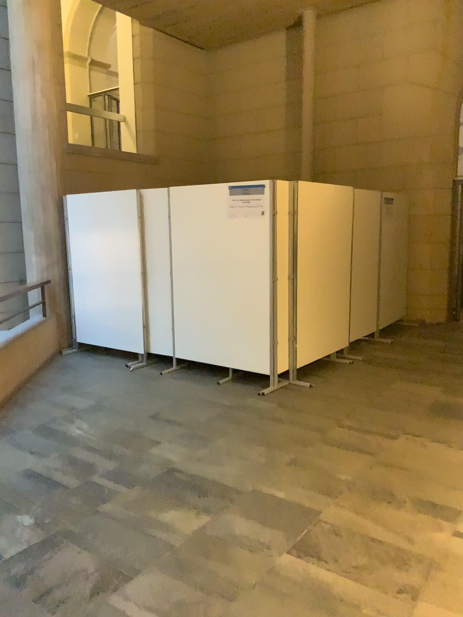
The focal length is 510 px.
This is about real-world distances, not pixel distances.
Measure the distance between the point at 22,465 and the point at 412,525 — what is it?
238 cm

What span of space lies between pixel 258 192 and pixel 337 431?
2205 mm

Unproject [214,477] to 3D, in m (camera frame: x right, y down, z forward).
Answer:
(-0.10, 1.07, 3.12)

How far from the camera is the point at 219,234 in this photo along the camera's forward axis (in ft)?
16.2

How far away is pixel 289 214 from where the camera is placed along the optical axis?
4664 millimetres

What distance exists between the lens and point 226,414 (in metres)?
4.19

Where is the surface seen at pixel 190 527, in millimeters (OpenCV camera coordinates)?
(-203, 1146, 2596)

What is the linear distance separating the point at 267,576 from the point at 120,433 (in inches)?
73.8

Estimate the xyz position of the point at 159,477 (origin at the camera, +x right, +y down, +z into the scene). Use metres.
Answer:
(-0.44, 1.08, 3.14)

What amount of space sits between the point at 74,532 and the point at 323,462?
5.09 ft

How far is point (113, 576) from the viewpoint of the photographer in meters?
2.25

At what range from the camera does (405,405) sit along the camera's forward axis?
4.27 m

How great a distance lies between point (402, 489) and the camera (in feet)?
9.66

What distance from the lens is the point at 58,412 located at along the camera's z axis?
4.25m

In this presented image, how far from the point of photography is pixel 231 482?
10.0 ft

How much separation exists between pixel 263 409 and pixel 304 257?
1.51 metres

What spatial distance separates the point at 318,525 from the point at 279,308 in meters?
2.37

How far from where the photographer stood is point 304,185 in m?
4.74
